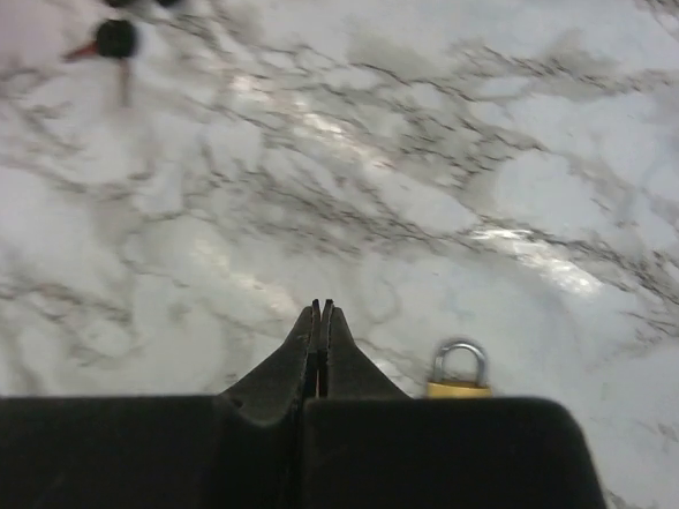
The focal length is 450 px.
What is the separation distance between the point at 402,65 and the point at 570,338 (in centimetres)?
19.1

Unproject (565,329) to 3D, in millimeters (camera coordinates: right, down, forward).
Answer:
(134, 44, 266)

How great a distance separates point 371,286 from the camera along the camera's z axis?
0.285 metres

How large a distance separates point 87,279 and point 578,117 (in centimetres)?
33.7

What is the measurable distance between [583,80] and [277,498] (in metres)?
0.278

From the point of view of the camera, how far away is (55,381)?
0.331 m

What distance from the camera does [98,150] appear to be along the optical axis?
312 millimetres

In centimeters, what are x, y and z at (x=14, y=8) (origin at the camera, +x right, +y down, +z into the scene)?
(-22.8, -17.2, 31.6)

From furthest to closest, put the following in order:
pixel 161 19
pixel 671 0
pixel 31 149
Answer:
1. pixel 31 149
2. pixel 161 19
3. pixel 671 0

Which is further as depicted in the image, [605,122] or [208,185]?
[208,185]

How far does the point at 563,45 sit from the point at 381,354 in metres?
0.212

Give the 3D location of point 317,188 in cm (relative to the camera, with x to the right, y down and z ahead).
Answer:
(-1.4, -4.1, 28.7)

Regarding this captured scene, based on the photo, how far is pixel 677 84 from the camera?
247 mm

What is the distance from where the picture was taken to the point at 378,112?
277mm

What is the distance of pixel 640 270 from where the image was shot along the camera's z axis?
256 millimetres

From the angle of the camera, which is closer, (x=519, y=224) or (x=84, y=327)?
(x=519, y=224)

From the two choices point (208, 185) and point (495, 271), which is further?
point (208, 185)

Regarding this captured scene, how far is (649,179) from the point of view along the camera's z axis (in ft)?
0.828

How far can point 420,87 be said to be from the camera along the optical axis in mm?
271

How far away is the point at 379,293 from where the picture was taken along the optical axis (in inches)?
11.18

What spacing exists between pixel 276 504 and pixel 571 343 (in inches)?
9.94

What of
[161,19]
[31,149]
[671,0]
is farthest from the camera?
[31,149]

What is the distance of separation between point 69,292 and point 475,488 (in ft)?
1.174
